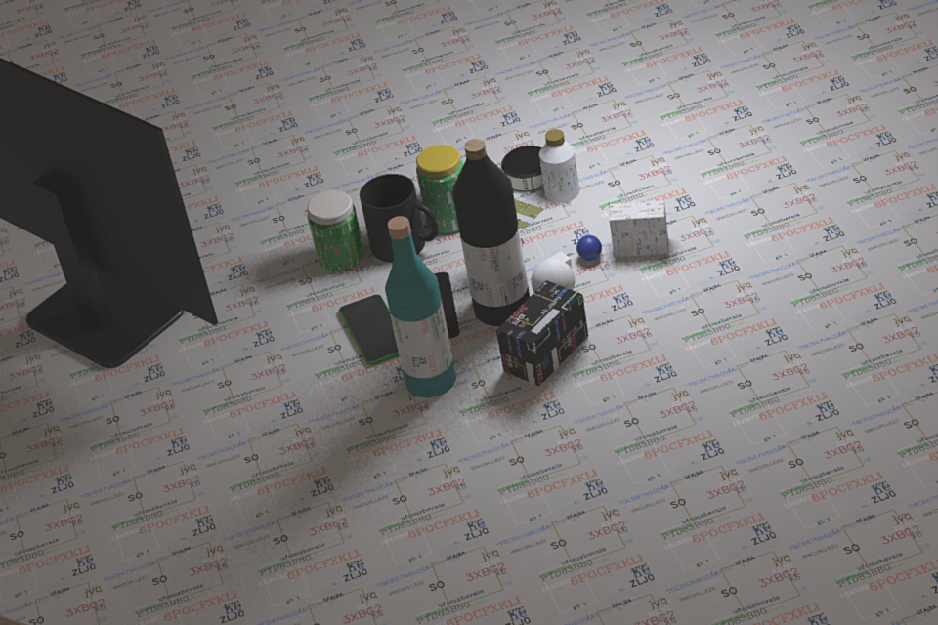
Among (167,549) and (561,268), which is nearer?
(167,549)

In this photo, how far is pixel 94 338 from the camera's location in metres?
3.364

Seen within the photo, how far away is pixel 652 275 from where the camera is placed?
10.846ft

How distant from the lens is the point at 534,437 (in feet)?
10.099

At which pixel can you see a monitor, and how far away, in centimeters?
[98, 217], 321.5 centimeters

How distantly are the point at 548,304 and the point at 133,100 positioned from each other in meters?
1.064

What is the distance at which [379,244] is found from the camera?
11.157ft

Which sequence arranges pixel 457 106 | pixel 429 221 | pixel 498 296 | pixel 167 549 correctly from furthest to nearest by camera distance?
1. pixel 457 106
2. pixel 429 221
3. pixel 498 296
4. pixel 167 549

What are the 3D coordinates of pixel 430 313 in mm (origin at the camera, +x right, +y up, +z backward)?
(-55, -2, -3074)

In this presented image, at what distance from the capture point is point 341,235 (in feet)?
11.052

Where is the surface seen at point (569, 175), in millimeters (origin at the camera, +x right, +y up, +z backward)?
(159, 218, -3438)

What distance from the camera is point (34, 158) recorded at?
3239 mm

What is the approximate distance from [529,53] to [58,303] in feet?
3.108

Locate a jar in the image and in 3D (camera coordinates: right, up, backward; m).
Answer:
[335, 230], at (-0.207, 0.127, -3.359)

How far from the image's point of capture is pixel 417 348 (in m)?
3.107

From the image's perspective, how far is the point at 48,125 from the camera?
3.145 metres

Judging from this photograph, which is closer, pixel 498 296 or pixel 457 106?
pixel 498 296

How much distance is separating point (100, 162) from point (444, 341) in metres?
0.557

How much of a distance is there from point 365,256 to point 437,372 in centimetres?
36.3
